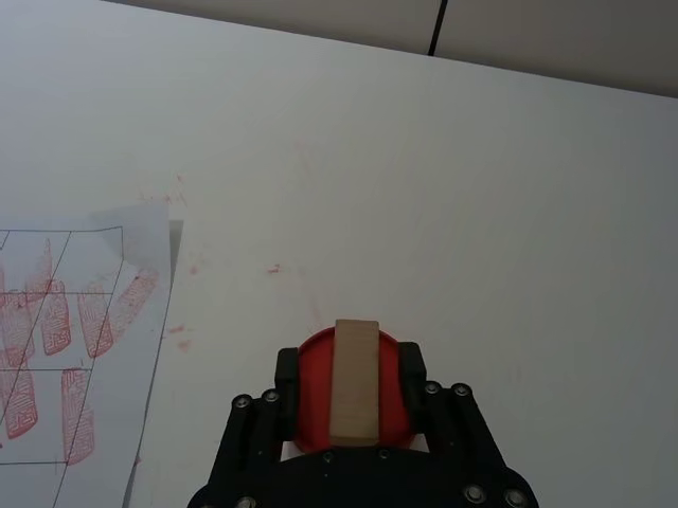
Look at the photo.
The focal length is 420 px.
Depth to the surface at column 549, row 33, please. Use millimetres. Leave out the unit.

331

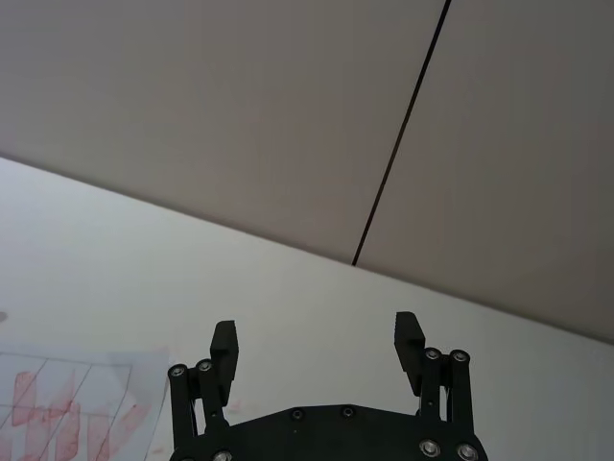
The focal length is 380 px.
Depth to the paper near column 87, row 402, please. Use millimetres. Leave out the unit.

264

